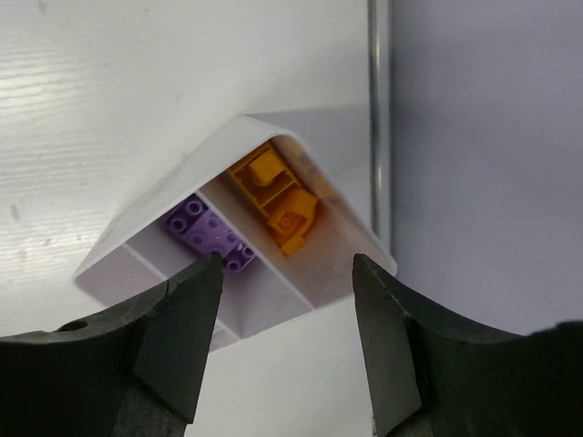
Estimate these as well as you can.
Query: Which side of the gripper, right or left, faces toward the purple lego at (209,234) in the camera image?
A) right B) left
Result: B
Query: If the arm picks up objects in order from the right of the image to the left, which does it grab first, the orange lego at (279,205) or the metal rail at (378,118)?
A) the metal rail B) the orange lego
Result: A
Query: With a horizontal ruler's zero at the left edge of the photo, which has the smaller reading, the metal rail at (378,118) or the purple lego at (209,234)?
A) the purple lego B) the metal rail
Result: A
